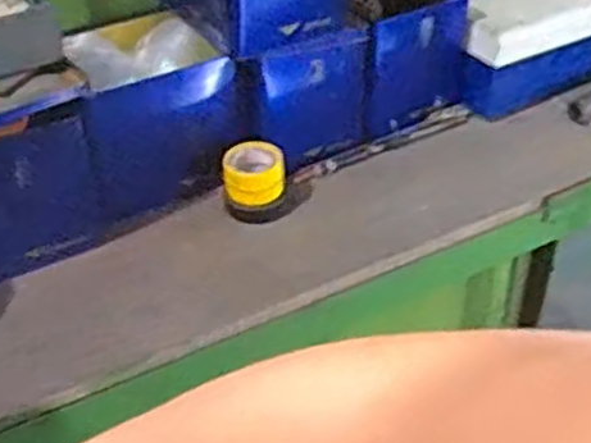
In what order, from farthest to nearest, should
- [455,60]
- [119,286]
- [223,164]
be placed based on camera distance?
[455,60] > [223,164] > [119,286]

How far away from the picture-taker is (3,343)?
684mm

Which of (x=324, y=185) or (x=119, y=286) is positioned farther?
(x=324, y=185)

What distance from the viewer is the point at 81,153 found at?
750 mm

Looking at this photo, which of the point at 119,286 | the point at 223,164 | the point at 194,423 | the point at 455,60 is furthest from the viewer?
the point at 455,60

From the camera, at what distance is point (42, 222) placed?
2.469 feet

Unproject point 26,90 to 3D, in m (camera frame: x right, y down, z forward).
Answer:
(-0.227, -0.110, 0.713)

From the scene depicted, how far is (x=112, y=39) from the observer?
84.7 centimetres

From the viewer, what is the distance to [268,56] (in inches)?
31.12

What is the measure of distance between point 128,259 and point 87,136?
11.6 centimetres

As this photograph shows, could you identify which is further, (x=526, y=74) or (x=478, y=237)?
(x=526, y=74)

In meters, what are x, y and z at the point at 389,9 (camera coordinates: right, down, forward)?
(0.095, -0.216, 0.863)

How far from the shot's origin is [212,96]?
2.637 ft

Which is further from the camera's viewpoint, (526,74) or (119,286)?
(526,74)

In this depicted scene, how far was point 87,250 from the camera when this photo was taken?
2.590 ft

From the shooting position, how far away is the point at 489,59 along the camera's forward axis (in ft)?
2.992

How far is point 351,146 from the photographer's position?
88.8cm

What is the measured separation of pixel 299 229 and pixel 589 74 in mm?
414

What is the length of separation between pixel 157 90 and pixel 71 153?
0.319ft

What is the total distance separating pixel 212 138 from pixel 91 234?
0.483ft

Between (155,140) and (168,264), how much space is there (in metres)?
0.121

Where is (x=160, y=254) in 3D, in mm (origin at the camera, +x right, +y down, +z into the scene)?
(-123, 30, 767)

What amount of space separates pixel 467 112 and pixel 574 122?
0.393ft
